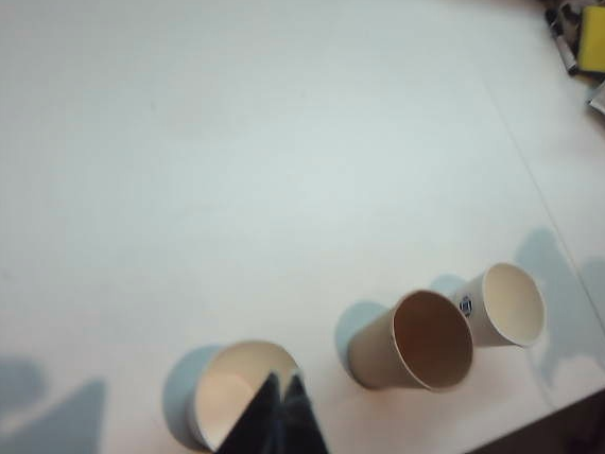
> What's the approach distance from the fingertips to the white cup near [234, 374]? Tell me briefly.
About 200 millimeters along the axis.
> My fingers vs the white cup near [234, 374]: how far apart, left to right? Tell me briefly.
It's 68 millimeters to the left.
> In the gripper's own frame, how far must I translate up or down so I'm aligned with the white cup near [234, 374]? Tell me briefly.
You'd move 224 millimeters down.
